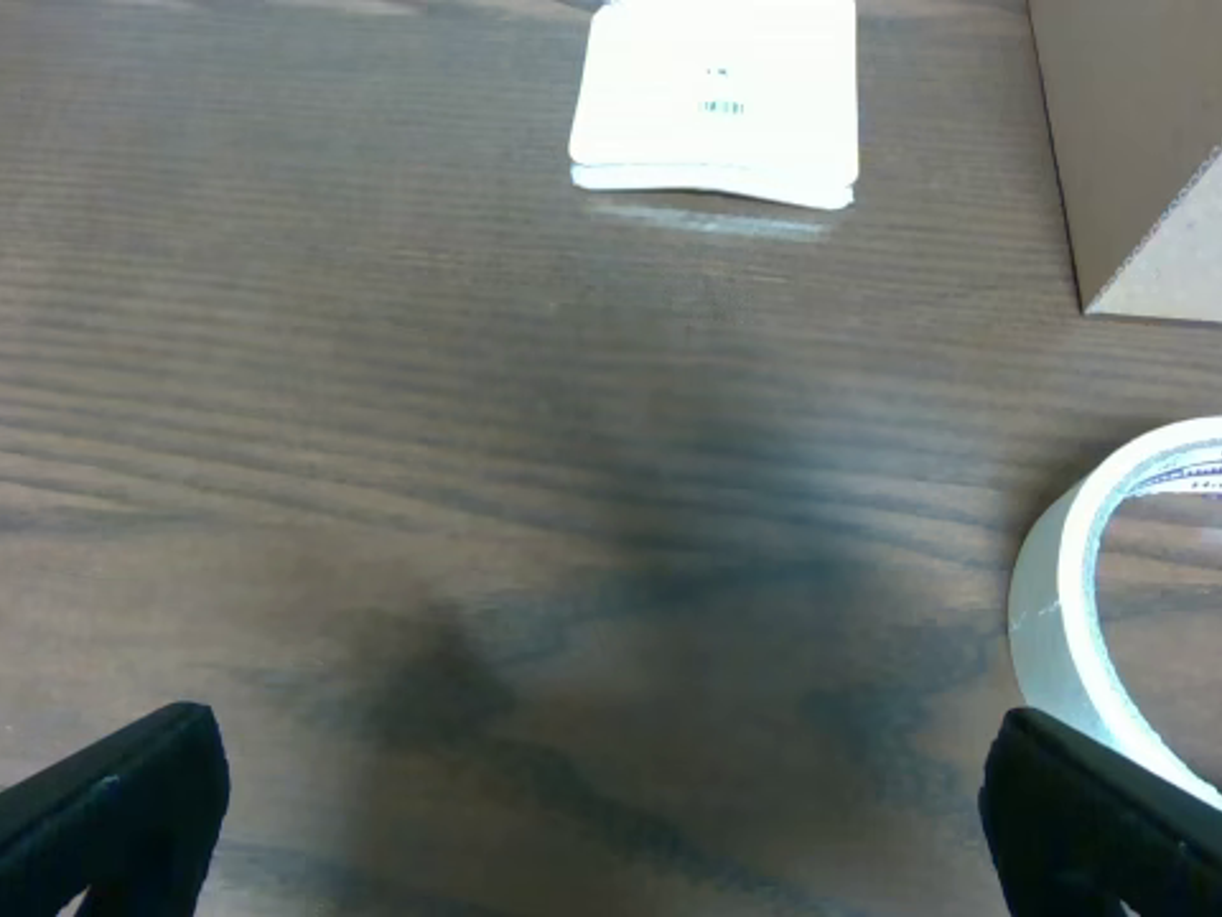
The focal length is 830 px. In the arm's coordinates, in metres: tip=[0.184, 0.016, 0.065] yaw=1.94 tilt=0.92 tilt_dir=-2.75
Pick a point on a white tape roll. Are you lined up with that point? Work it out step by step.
White tape roll: pixel (1215, 635)
Where the gripper would land if lowered vertically: (600, 804)
Offset right in the picture ≈ 0.133 m
Offset up in the picture ≈ 0.034 m
Picture right, in the arm's axes = (cos(yaw), sin(yaw)) = (cos(1.94), sin(1.94)) = (-0.361, 0.933)
Picture up, in the arm's axes = (-sin(yaw), cos(yaw)) = (-0.933, -0.361)
Move = offset right × picture right + offset up × picture up = 0.133 × (-0.361, 0.933) + 0.034 × (-0.933, -0.361) = (-0.080, 0.112) m
Goal = tip + move = (0.184, 0.016) + (-0.080, 0.112) = (0.104, 0.128) m
Distance to move = √((-0.080)² + 0.112²) = 0.138 m
Lined up (within 0.02 m)? 0.138 ≥ 0.02, so no
